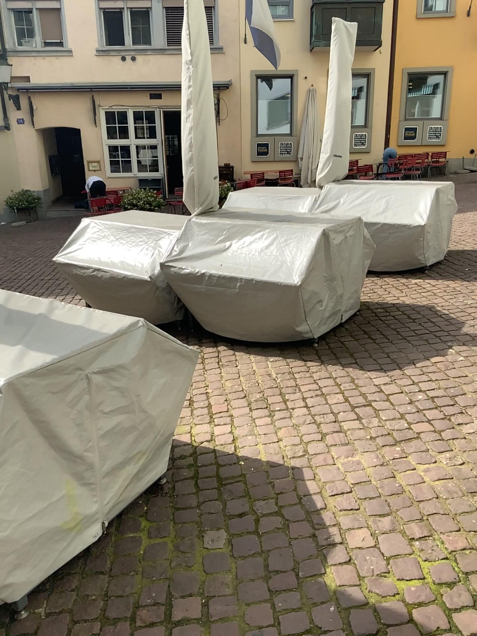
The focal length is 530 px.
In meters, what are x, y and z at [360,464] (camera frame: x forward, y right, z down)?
(2.44, 0.56, 0.71)

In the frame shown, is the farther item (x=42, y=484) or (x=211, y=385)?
(x=211, y=385)

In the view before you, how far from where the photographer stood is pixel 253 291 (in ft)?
12.1

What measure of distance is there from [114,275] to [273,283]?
5.40 feet

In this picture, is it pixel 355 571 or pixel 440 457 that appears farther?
pixel 440 457

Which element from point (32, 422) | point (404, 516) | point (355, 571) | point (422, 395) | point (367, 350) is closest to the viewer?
point (32, 422)

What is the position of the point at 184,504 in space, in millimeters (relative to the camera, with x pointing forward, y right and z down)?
(2311, -234, 844)

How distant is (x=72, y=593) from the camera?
1908mm

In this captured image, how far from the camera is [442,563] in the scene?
1.83 meters

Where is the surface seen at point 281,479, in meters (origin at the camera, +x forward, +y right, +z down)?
(2.40, 0.20, 0.76)

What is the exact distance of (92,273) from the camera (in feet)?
15.7

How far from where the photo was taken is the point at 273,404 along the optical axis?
3115mm

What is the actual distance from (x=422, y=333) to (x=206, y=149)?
225cm

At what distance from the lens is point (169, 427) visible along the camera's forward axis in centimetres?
243

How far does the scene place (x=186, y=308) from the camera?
4.24 meters

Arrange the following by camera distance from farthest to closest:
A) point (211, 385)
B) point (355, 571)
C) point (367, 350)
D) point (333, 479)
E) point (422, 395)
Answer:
point (367, 350)
point (211, 385)
point (422, 395)
point (333, 479)
point (355, 571)

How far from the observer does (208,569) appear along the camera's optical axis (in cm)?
194

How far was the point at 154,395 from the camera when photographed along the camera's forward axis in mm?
2250

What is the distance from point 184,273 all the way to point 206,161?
1027 mm

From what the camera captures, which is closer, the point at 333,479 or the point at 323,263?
the point at 333,479

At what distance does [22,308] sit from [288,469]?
1.42m

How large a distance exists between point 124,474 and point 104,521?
202 millimetres

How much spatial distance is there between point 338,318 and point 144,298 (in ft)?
5.14
